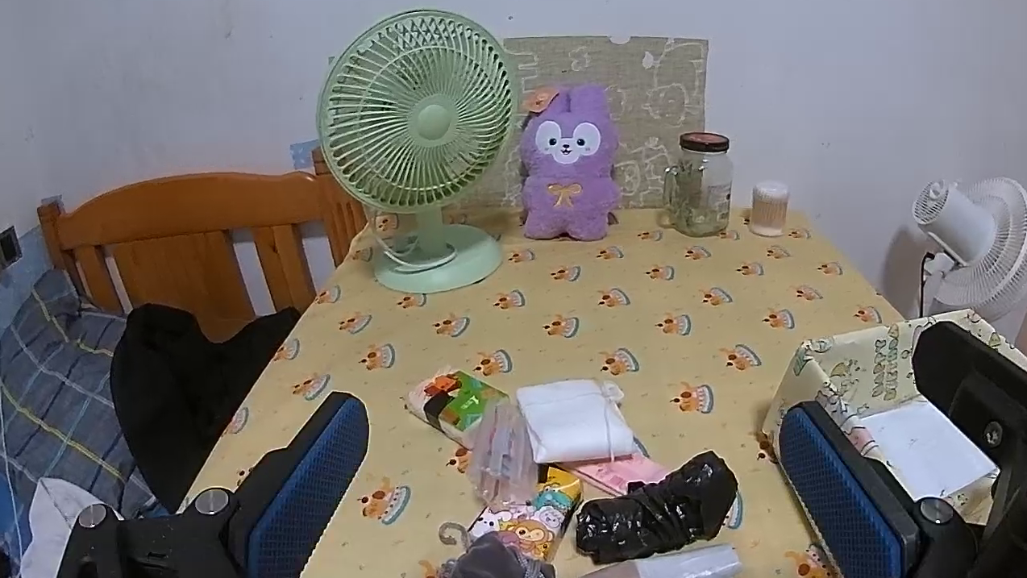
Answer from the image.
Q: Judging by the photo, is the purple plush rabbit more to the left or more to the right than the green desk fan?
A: right
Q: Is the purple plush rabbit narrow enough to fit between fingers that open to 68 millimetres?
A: nope
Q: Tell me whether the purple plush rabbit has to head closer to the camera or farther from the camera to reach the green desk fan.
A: closer
